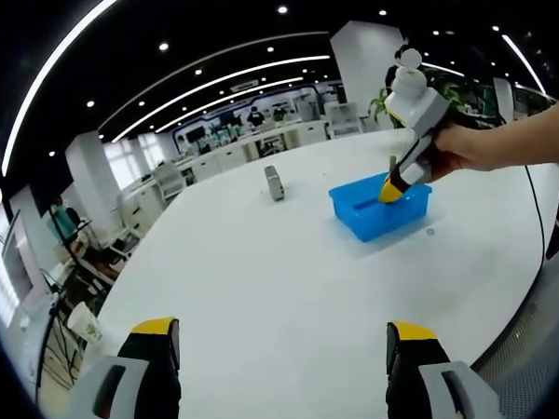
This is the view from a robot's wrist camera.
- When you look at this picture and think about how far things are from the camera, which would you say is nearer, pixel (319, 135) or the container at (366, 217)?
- The container at (366, 217)
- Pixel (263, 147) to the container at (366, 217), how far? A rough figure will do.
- ~4959 millimetres
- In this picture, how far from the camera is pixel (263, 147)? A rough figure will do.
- ~4919 millimetres
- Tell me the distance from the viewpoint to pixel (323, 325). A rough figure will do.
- ~188 millimetres
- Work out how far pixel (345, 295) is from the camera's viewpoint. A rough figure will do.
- ~216 millimetres
